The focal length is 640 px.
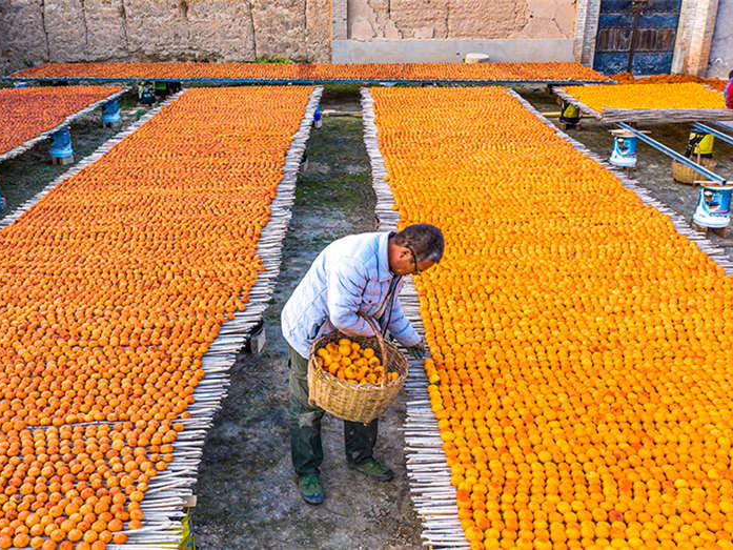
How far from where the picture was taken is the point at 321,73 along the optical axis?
13391 millimetres

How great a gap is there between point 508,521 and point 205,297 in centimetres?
280

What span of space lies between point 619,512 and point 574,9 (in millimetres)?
14813

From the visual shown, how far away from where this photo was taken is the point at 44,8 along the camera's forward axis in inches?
585

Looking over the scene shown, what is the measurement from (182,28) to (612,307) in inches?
542

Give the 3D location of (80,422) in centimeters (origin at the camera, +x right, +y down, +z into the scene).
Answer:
(-157, 81, 345)

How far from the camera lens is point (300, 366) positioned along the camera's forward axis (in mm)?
3444

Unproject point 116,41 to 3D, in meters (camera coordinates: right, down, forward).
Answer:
(-6.04, -5.64, 15.25)

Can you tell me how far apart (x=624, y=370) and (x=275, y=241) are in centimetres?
310

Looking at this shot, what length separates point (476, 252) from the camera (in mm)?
5508

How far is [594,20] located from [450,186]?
10330 mm

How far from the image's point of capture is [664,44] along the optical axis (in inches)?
609

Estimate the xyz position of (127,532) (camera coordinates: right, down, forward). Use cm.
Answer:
(-105, 113, 278)

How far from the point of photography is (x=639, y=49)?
15.6 m

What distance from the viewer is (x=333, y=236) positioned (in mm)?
7211

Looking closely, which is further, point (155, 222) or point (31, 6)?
point (31, 6)

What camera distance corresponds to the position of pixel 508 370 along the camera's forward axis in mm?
3946

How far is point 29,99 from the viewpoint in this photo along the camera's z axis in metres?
11.0

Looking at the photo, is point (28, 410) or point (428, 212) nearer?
point (28, 410)

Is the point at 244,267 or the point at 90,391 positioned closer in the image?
the point at 90,391

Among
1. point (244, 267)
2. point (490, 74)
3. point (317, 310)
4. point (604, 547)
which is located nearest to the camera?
point (604, 547)

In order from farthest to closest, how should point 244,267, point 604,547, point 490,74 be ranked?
point 490,74 → point 244,267 → point 604,547

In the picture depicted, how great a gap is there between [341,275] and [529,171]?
16.7 ft
